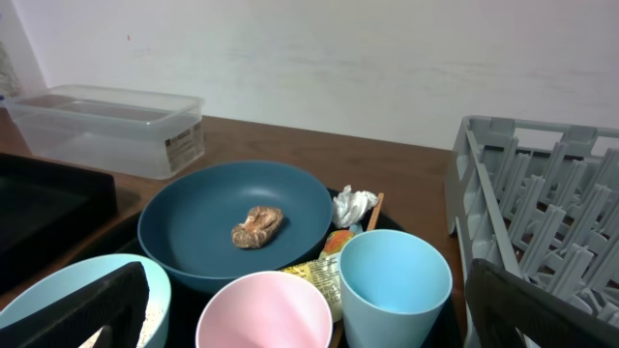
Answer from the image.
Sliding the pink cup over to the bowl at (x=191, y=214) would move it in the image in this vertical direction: up.
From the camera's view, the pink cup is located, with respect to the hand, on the left.
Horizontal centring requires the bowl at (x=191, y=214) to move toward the right.
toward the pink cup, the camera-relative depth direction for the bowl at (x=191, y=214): closer
